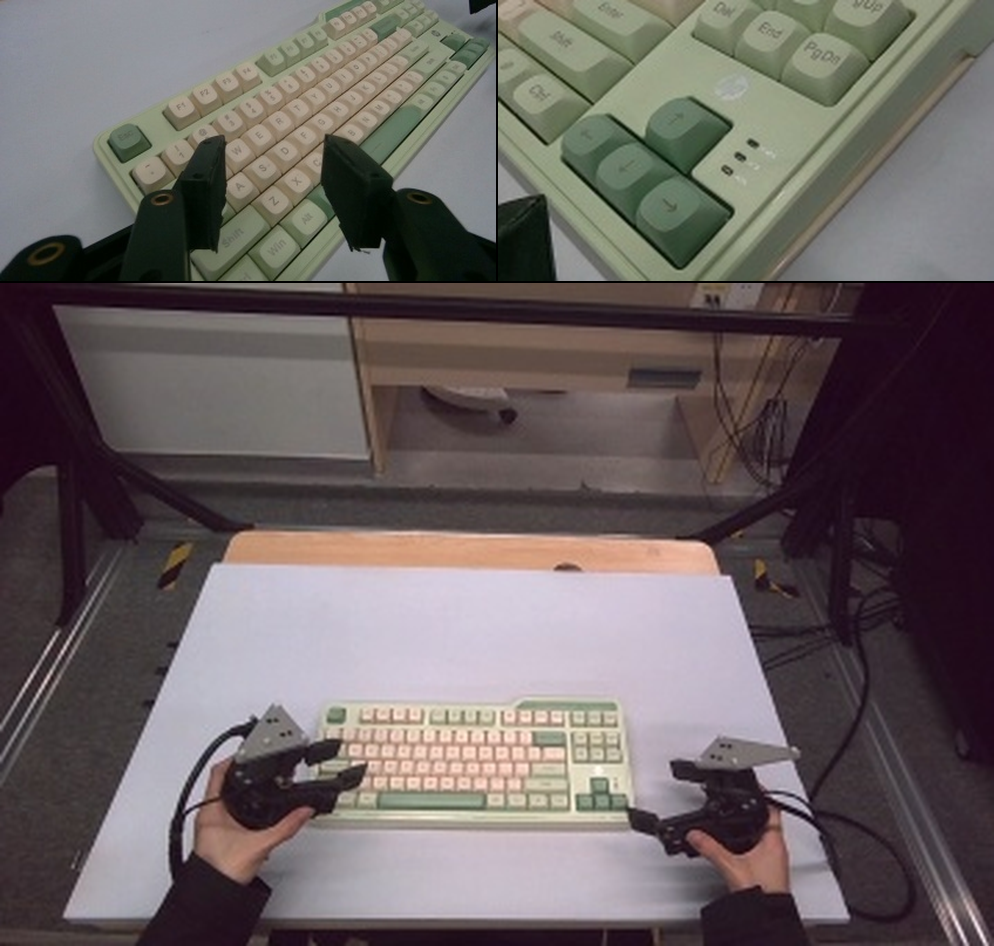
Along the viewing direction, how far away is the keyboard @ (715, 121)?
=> 13.3 centimeters
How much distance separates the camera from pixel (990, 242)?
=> 12.3 centimeters
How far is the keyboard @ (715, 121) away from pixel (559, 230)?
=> 6.5 centimeters
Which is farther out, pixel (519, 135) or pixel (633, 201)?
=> pixel (519, 135)
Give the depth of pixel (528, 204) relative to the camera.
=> 8.4 centimeters
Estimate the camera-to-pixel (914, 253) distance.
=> 12.6 centimeters
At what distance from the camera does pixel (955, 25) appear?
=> 13.9 centimeters
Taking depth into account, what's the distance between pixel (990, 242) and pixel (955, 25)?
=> 6.0 centimeters
